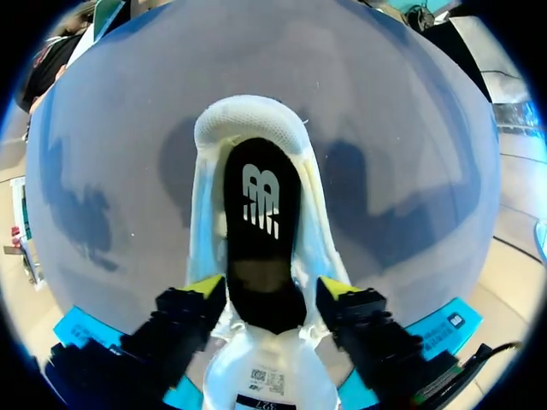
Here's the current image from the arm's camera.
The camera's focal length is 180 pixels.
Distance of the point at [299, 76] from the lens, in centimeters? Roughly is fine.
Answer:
16 centimeters
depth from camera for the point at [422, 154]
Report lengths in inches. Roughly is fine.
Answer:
7 inches
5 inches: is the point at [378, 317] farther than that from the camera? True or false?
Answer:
false
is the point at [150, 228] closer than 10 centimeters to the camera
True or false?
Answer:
false
